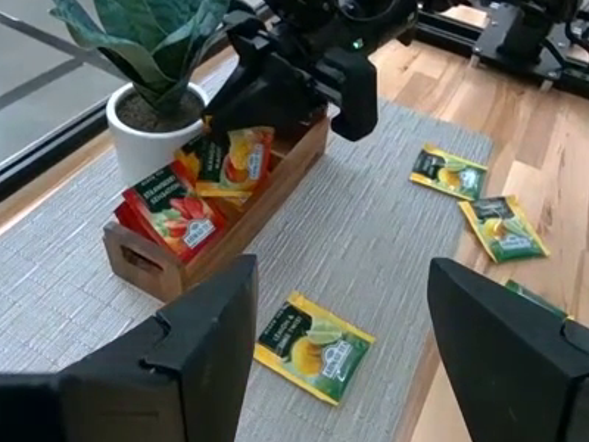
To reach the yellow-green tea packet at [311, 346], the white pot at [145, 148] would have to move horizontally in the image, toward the right.
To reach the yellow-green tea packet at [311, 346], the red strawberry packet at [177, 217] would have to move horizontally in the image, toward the right.
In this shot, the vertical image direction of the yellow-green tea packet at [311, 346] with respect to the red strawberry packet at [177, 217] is down.
